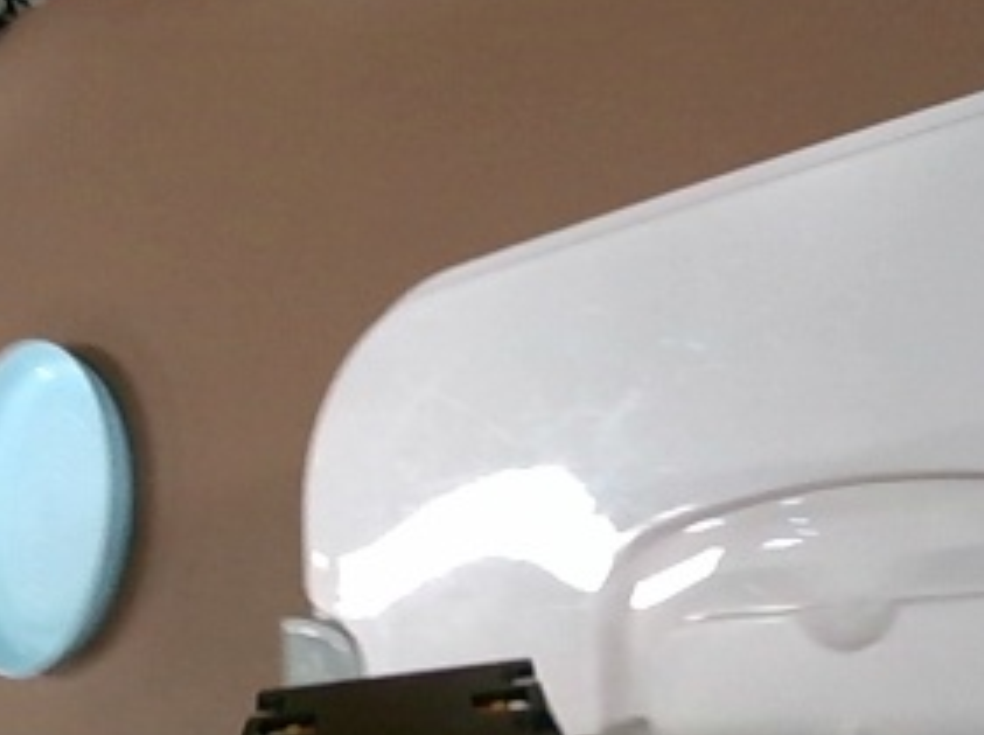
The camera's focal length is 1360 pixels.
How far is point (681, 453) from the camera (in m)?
0.295
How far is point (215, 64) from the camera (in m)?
0.702
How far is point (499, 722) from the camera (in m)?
0.138
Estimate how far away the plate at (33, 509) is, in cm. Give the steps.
Physical size ≈ 18.1 cm
Edges: (23, 678), (51, 343)
Size in pixels = √((51 - 23)² + (678 - 343)²) = 336 px
Depth = focal length × physical size / size in pixels = 1360 × 18.1 / 336 = 73.3 cm
